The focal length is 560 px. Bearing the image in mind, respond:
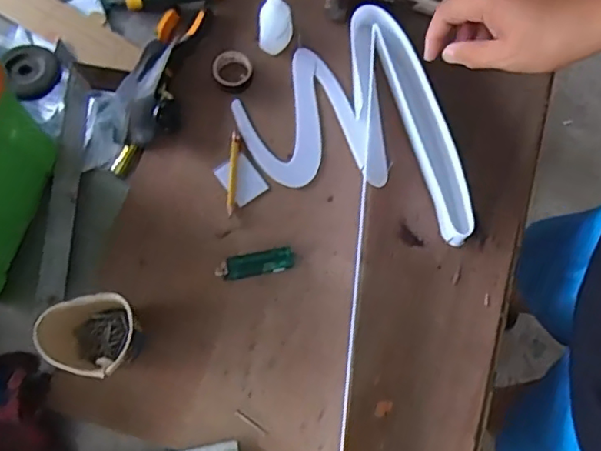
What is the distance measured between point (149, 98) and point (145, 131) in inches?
1.43

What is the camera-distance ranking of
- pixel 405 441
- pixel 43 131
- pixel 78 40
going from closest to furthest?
pixel 405 441 → pixel 43 131 → pixel 78 40

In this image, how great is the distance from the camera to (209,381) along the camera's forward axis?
555 mm

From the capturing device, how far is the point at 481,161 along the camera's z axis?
0.622 metres

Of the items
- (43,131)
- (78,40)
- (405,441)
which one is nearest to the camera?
(405,441)

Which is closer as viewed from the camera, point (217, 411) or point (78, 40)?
point (217, 411)

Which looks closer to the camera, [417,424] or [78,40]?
[417,424]

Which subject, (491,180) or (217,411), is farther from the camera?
(491,180)

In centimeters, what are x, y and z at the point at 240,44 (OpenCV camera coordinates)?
(-7.0, -21.1, 65.4)

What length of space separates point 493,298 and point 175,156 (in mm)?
375

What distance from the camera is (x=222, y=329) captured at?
56.7 centimetres

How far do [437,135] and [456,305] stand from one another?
0.184m

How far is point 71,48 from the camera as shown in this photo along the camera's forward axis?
672 millimetres

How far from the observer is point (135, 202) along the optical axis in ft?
2.008

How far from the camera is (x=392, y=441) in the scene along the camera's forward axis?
21.42 inches

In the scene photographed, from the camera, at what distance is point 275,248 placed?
598 mm

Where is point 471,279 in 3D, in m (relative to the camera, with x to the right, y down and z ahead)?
(0.181, 0.057, 0.594)

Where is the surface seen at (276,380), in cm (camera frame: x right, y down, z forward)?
(-2.4, 15.6, 56.5)

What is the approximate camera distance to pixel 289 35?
0.653 metres

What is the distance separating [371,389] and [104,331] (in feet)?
0.888

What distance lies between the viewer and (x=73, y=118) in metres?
0.632

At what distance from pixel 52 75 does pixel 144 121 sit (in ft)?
0.476

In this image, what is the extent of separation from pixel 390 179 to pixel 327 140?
0.277ft
